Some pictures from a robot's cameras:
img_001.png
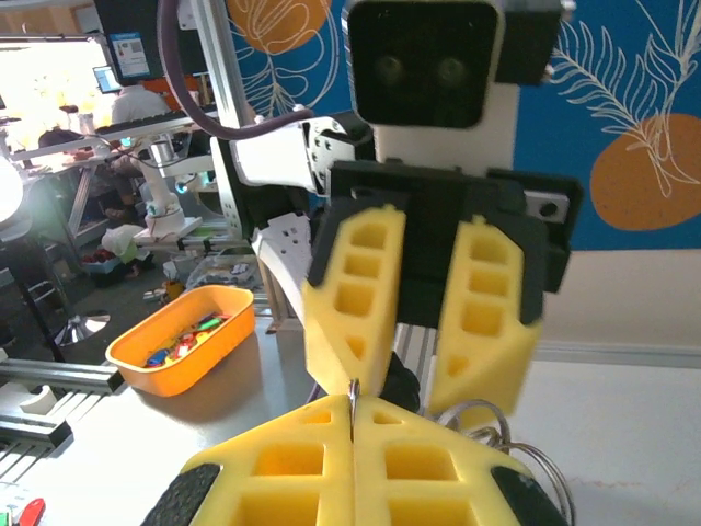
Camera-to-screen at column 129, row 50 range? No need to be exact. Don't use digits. Twenty-eight inches
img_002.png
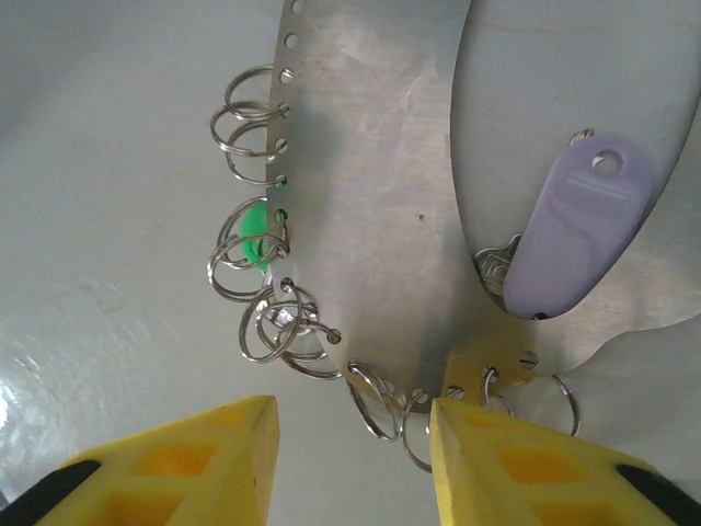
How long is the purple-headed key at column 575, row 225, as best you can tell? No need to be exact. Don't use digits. Two inches
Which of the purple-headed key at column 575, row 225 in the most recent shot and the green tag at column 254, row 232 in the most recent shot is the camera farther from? The green tag
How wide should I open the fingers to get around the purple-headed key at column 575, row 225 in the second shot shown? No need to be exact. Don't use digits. One inch
